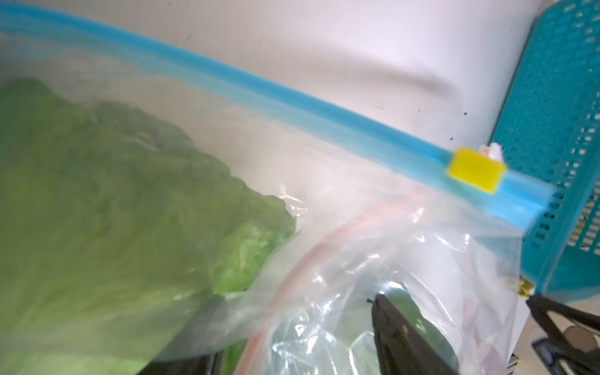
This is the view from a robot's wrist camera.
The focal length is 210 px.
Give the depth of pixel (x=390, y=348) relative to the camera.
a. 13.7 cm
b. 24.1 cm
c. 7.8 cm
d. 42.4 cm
c.
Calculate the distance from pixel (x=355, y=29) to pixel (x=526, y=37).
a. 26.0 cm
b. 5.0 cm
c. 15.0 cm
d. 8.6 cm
a.
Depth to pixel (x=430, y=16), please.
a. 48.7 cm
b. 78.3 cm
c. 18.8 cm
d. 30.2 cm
c.
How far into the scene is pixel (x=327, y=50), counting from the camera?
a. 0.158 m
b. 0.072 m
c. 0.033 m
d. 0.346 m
a.
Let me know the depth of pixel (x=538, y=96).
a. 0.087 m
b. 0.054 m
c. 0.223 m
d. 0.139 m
c.
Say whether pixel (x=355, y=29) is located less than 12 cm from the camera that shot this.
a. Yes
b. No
b.
